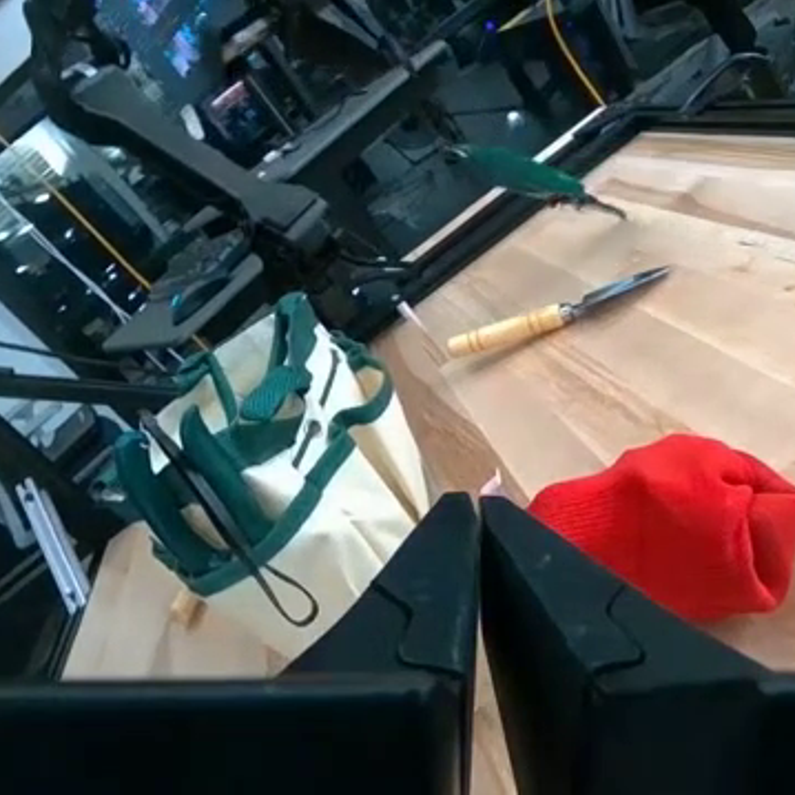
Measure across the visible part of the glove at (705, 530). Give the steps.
True size ≈ 7.1 cm
Endpoints: (612, 465), (786, 586)
Apparent size = √((786 − 612)² + (586 − 465)²) = 212 px
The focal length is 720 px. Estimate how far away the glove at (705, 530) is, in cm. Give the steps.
Distance from the camera = focal length × true size ÷ apparent size = 720 × 7.1 ÷ 212 = 24.1 cm
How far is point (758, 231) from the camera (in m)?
0.465
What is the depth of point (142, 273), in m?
3.631
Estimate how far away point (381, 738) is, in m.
0.035
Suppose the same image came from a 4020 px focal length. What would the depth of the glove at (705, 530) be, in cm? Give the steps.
Distance from the camera = focal length × true size ÷ apparent size = 4020 × 7.1 ÷ 212 = 134.6 cm
